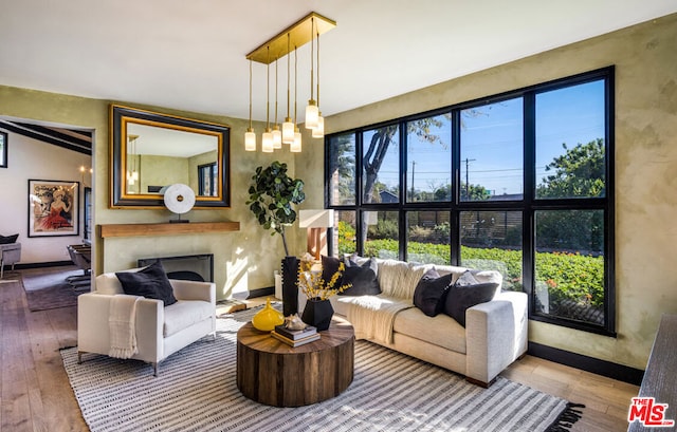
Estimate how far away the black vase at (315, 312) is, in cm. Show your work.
Endpoints: (318, 297), (318, 331)
Real size ≈ 27.9 cm
Apparent size = 331 − 297 = 34 px
Focal length ≈ 360 px
Depth = focal length × real size / apparent size = 360 × 27.9 / 34 = 295.4 cm
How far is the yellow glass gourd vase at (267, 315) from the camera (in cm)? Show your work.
Endpoints: (254, 328), (277, 309)
Real size ≈ 23.9 cm
Apparent size = √((277 − 254)² + (328 − 309)²) = 30 px
Depth = focal length × real size / apparent size = 360 × 23.9 / 30 = 286.8 cm
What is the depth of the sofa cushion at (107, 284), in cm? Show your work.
Endpoints: (94, 289), (122, 289)
Real size ≈ 26.5 cm
Apparent size = 122 − 94 = 28 px
Depth = focal length × real size / apparent size = 360 × 26.5 / 28 = 340.7 cm
